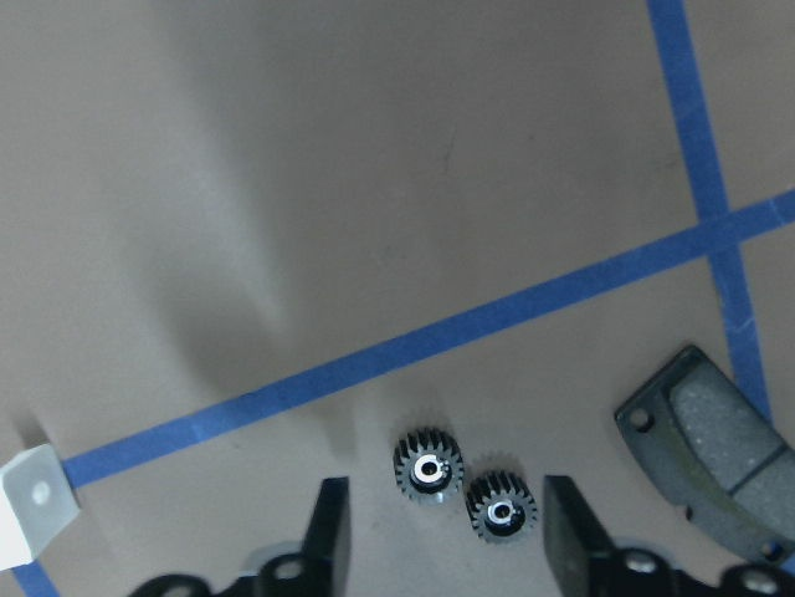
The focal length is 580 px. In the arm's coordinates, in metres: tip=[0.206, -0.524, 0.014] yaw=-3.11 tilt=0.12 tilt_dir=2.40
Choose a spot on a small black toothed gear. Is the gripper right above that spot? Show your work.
Small black toothed gear: at (429, 463)
Where the gripper would land: (434, 470)
Offset right in the picture ≈ -0.002 m
Offset up in the picture ≈ 0.003 m
Picture right, in the arm's axes = (cos(yaw), sin(yaw)) = (cos(-3.11), sin(-3.11)) = (-1.000, -0.032)
Picture up, in the arm's axes = (-sin(yaw), cos(yaw)) = (0.032, -1.000)
Move = offset right × picture right + offset up × picture up = -0.002 × (-1.000, -0.032) + 0.003 × (0.032, -1.000) = (0.002, -0.003) m
Goal = tip + move = (0.206, -0.524) + (0.002, -0.003) = (0.208, -0.527) m
Length of the move = √(0.002² + (-0.003)²) = 0.004 m
Lined up (within 0.02 m)? 0.004 < 0.02, so yes
